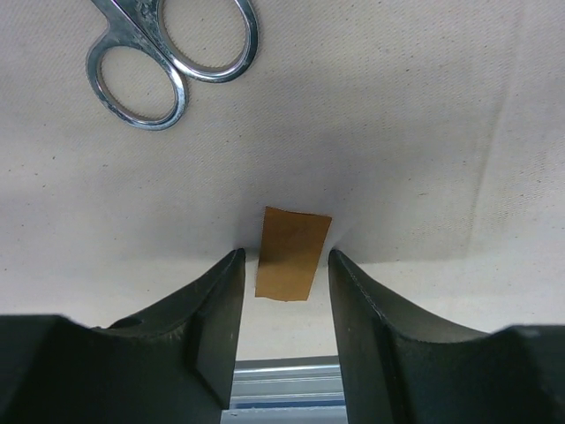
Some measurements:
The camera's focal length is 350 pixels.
Looking at the spot at pixel (49,263) and the spot at pixel (197,84), the camera sits closer to the spot at pixel (197,84).
Looking at the spot at pixel (219,215) and the spot at pixel (228,337), the camera sits closer to the spot at pixel (228,337).
Looking at the spot at pixel (301,135) and the spot at pixel (465,40), the camera sits closer to the spot at pixel (465,40).
The distance between the lens and the spot at pixel (384,27) is 9cm.
The actual distance between the spot at pixel (465,40) and the spot at pixel (197,84) is close to 7cm.
